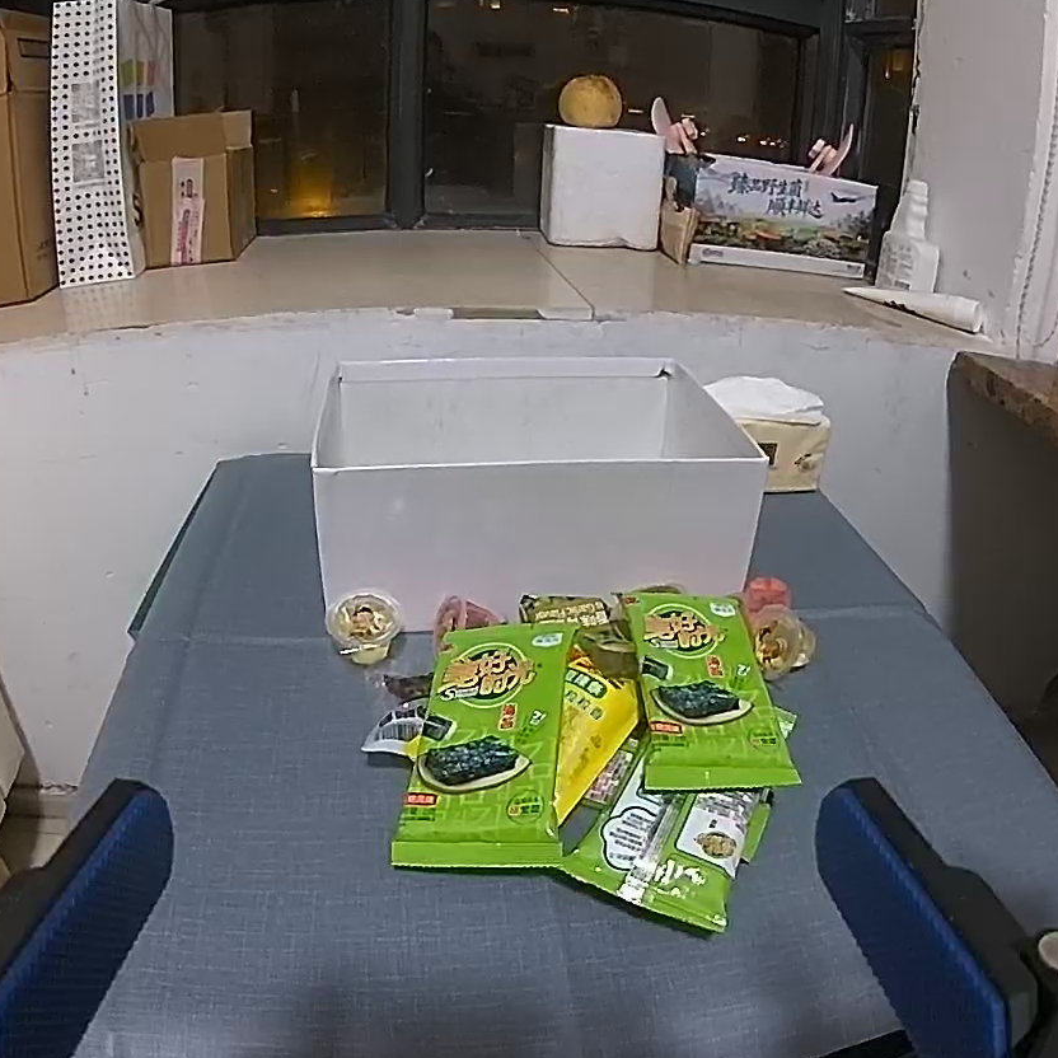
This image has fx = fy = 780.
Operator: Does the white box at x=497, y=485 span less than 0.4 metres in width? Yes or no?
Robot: yes
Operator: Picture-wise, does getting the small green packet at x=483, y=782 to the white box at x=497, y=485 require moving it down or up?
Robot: up
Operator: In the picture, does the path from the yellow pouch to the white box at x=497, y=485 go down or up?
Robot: up
